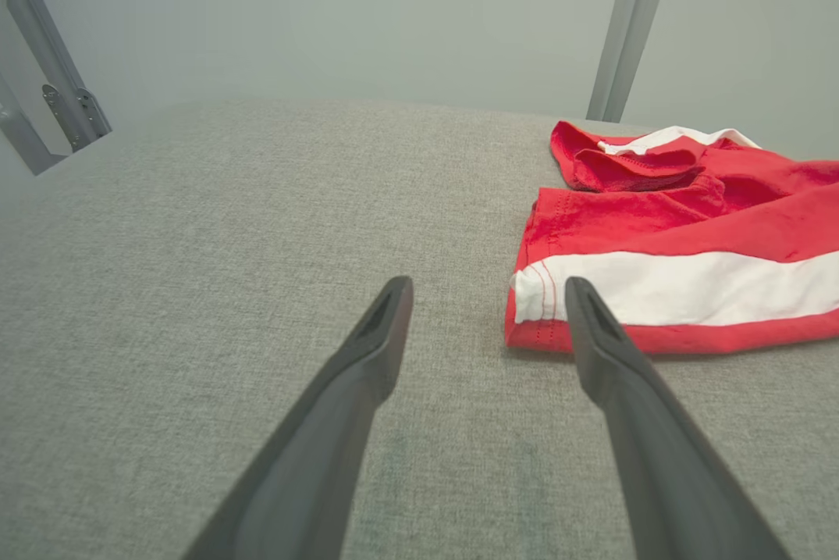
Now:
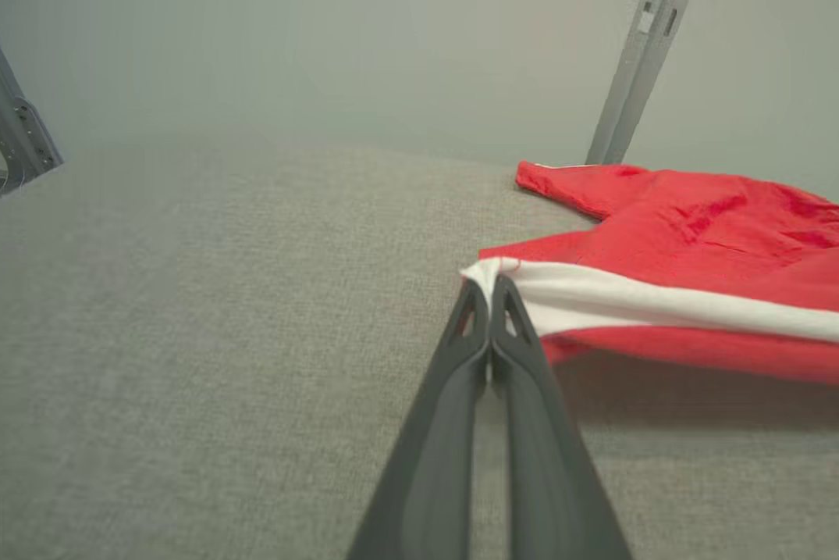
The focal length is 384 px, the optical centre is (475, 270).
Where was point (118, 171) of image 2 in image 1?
[180, 116]
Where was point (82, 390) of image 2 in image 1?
[173, 235]
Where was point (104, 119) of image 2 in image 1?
[153, 103]
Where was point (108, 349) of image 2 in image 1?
[188, 214]
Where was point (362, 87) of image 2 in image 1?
[375, 59]
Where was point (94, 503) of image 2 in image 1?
[186, 289]
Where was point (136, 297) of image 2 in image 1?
[204, 187]
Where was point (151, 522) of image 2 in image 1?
[225, 298]
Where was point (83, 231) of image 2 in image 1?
[161, 152]
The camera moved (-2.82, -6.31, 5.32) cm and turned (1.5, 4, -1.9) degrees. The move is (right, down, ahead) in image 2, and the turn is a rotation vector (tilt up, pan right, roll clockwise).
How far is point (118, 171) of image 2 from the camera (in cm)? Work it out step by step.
In image 1: (180, 116)
Lens distortion: too large to triangulate
Estimated depth ≈ 23.7 cm
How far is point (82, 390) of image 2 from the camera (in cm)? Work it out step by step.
In image 1: (173, 235)
Lens distortion: too large to triangulate
Estimated depth ≈ 13.3 cm
